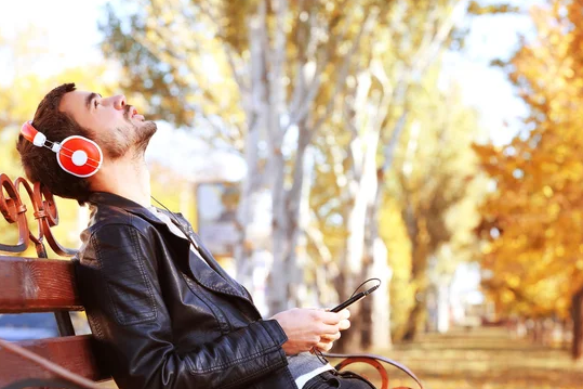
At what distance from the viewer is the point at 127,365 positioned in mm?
3093

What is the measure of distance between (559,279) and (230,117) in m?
10.6

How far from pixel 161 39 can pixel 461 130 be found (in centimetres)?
2544

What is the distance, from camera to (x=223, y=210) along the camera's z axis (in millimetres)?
27316

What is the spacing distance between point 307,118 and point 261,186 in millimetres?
2540

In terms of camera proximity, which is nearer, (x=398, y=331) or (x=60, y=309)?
(x=60, y=309)

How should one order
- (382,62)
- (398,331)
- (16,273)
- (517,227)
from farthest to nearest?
(398,331) → (382,62) → (517,227) → (16,273)

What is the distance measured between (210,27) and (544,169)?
647cm

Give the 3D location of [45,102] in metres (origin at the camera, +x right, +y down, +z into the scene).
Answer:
(-0.81, -0.30, 3.60)

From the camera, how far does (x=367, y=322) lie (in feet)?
94.2

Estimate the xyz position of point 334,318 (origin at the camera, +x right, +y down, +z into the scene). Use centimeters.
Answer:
(14, 39, 346)

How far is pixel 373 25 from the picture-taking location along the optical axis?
2102 cm

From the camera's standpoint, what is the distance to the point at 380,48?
25.3 metres

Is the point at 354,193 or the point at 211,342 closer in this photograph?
the point at 211,342

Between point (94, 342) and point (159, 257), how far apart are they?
1.13 ft

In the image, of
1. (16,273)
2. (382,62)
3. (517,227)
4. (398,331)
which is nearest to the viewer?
(16,273)

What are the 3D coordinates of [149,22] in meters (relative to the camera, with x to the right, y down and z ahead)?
(-2.71, -3.29, 20.99)

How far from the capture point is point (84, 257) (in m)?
3.26

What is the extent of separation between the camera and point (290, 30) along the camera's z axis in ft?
63.7

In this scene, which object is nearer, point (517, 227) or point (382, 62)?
point (517, 227)

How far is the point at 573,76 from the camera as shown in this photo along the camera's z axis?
54.8 ft

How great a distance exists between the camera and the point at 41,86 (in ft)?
120

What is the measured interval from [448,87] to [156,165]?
14389 mm
